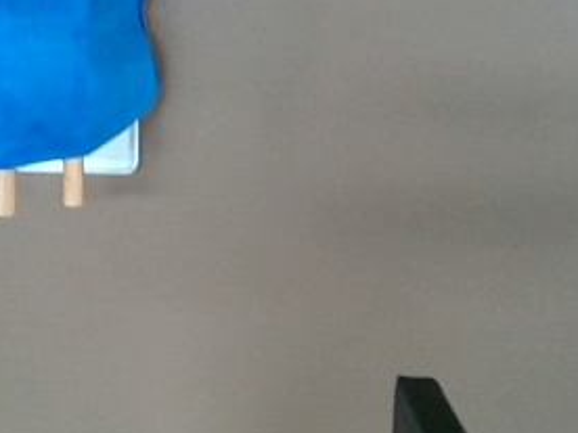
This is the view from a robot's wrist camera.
| the spot at pixel (x=505, y=126) depth estimate | 66.6 centimetres |
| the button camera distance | No button in view |
| towel (x, y) | (x=63, y=47) |
